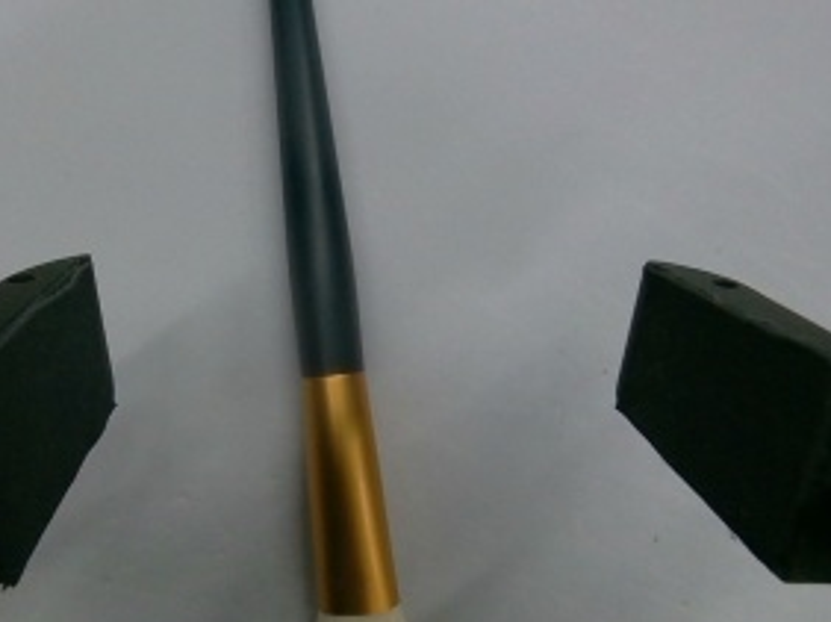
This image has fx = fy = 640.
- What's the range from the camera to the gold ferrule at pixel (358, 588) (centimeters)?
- about 12.1 centimeters
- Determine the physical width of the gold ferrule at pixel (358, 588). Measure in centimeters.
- about 1.4 centimeters
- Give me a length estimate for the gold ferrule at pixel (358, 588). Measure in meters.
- about 0.046 meters
